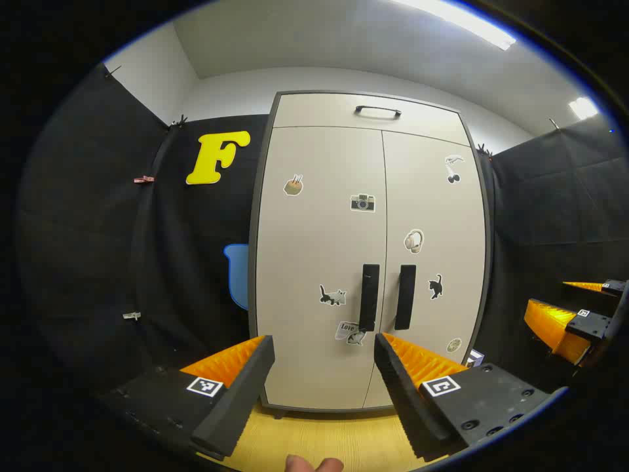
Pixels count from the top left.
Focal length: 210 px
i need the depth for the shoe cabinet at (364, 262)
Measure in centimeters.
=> Seen from the camera, the shoe cabinet at (364, 262) lies at a depth of 38.7 centimeters.
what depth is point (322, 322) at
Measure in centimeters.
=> Relative to the camera, point (322, 322) sits at a depth of 38.0 centimeters.
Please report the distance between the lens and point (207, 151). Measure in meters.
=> The estimated depth of point (207, 151) from the camera is 0.820 meters.
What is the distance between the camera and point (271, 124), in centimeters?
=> From the viewpoint of this photo, point (271, 124) is 43.0 centimeters away.
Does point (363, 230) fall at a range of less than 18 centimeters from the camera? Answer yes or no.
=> no
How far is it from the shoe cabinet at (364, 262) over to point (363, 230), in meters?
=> Between the shoe cabinet at (364, 262) and point (363, 230), the distance is 0.070 meters.
